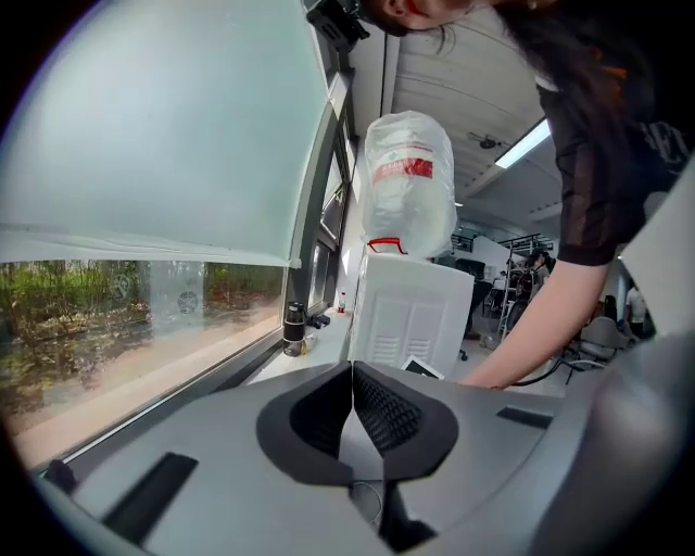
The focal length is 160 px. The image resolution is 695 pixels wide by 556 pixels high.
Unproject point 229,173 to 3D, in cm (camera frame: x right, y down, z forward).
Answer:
(-36.4, -32.4, 37.8)

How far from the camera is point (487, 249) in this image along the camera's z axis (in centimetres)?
371.7

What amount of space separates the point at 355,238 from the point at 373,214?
4.617ft

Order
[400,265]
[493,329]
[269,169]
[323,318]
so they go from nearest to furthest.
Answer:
[400,265] < [269,169] < [323,318] < [493,329]

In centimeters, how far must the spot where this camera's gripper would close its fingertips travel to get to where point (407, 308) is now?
26.9

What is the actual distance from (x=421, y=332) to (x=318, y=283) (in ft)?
5.056

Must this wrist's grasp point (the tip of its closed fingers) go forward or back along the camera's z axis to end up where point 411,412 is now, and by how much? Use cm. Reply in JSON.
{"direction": "back", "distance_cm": 5.3}

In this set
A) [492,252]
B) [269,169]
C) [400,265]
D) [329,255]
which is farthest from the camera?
[492,252]

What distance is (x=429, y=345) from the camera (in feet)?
1.170

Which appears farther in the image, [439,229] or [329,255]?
[329,255]

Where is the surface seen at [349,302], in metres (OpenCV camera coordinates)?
(-0.011, 0.210, 1.545)

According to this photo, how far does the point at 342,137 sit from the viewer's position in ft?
3.578

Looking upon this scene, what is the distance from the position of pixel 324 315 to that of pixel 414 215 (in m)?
1.148

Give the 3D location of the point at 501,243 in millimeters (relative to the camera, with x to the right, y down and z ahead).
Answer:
(4389, -1067, 3739)

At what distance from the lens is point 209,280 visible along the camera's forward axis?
1.604 feet

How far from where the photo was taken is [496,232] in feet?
12.332

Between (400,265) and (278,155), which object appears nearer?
(400,265)

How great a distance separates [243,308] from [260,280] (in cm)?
15.7

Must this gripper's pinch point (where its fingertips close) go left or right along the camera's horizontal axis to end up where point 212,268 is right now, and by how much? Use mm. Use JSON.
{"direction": "left", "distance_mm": 507}

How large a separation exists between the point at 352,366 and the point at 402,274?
28.0cm

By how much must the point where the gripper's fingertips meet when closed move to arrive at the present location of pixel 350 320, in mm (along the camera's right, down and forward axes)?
(-9, 300, 1290)

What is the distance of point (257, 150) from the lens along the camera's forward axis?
1.512ft

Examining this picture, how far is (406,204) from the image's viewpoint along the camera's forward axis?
38.2cm

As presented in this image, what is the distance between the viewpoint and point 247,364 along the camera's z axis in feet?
1.562

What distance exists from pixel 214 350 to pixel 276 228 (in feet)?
1.899

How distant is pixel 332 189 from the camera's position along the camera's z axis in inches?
67.03

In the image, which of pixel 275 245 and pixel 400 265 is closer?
pixel 400 265
